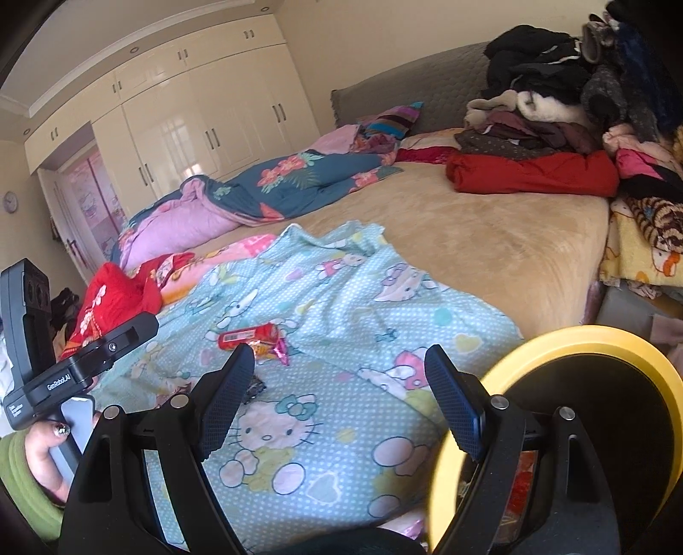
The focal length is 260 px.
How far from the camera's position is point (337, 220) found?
74.8cm

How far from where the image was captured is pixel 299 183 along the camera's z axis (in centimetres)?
91.9

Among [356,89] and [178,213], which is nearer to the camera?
[178,213]

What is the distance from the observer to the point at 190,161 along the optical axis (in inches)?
87.34

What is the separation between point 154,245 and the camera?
3.386ft

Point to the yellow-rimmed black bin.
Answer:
[598,342]

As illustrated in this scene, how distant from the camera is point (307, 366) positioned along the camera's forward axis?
29.9cm

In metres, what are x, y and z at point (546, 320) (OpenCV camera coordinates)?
(0.281, 0.055, 0.272)

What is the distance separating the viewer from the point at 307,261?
0.50m

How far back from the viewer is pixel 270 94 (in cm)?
236.2

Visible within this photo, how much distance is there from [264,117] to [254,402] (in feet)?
9.93

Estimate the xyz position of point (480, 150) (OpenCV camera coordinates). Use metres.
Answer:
(0.395, -0.366, 0.597)

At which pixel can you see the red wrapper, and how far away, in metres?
(250,336), 0.344 metres

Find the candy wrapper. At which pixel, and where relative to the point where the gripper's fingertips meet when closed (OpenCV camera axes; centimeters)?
(273, 348), offset (-8.5, 5.1, 19.0)

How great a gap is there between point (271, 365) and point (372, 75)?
2297mm

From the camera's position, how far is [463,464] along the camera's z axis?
13.7cm

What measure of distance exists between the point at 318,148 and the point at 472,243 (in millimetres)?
1148

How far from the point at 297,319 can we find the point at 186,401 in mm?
311

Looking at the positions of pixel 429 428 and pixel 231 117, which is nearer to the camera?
pixel 429 428

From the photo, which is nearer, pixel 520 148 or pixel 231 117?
pixel 520 148
